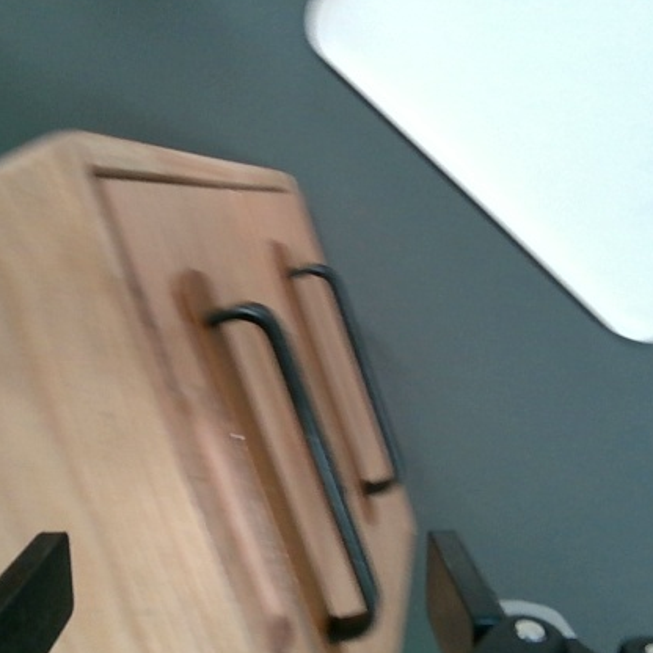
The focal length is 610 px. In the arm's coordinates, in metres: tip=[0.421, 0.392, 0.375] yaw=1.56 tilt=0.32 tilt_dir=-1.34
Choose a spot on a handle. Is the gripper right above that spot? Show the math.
Handle: at (344, 625)
Where the gripper would land: (409, 306)
Error right in the image ≈ 0.001 m
Error up in the image ≈ -0.112 m
Image right, in the arm's axes = (cos(yaw), sin(yaw)) = (cos(1.56), sin(1.56)) = (0.011, 1.000)
Image up, in the arm's axes = (-sin(yaw), cos(yaw)) = (-1.000, 0.011)
Move = error right × image right + error up × image up = 0.001 × (0.011, 1.000) + (-0.112) × (-1.000, 0.011) = (0.112, 0.000) m
Goal = tip + move = (0.421, 0.392) + (0.112, 0.000) = (0.533, 0.392) m
Length of the move = √(0.112² + 0.000²) = 0.112 m
Lined up (within 0.02 m)? 0.112 ≥ 0.02, so no
